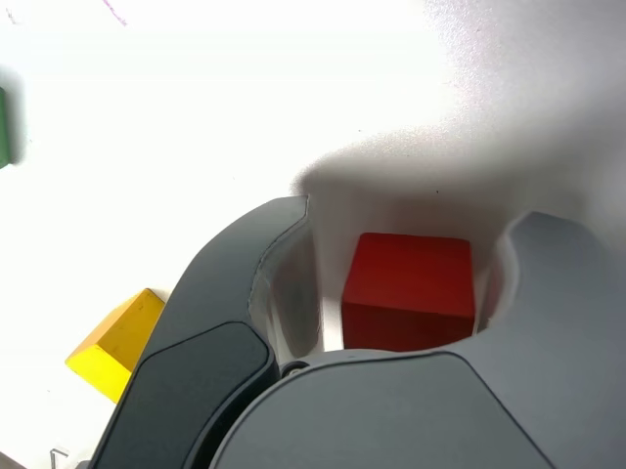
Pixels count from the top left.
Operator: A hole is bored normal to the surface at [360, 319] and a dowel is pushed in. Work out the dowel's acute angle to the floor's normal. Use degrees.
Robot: ~5 deg.
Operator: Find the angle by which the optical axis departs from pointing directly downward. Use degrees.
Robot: ~38 deg.
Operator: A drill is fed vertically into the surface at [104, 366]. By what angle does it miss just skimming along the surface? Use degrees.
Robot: ~89 deg.
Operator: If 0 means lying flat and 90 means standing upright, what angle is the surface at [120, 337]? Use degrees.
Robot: ~89 deg.
